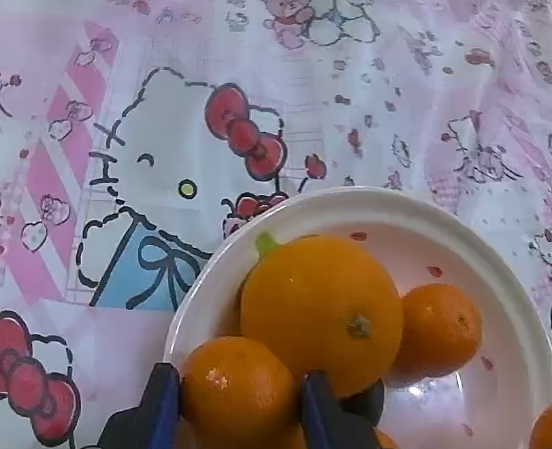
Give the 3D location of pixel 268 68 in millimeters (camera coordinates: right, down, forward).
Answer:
(-3, -94, 240)

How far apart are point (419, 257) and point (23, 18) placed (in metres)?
0.26

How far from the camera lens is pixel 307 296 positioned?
0.451 feet

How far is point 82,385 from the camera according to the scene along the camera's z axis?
5.09 inches

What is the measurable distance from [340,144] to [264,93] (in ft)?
0.17

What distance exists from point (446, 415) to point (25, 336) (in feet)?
0.63

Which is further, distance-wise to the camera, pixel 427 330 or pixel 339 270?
pixel 427 330

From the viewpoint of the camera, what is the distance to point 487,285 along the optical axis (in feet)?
0.67

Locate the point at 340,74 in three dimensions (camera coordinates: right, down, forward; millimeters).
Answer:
(40, -91, 242)

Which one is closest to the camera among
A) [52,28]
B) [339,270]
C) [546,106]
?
[339,270]

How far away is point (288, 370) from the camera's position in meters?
0.14

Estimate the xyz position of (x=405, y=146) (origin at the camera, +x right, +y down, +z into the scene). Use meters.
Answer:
(0.077, -0.047, 0.239)

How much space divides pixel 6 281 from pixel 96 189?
58mm

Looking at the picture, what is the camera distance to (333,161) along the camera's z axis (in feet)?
0.70

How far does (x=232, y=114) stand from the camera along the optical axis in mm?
214

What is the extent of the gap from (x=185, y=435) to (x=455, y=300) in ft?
0.41

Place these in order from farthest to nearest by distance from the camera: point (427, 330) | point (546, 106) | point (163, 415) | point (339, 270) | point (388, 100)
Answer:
point (546, 106) → point (388, 100) → point (427, 330) → point (339, 270) → point (163, 415)

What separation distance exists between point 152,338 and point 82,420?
42mm

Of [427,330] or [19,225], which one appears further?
[427,330]

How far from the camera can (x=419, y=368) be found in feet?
0.57

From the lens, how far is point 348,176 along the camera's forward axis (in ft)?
0.71

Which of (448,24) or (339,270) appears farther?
(448,24)

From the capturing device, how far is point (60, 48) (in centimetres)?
19.6
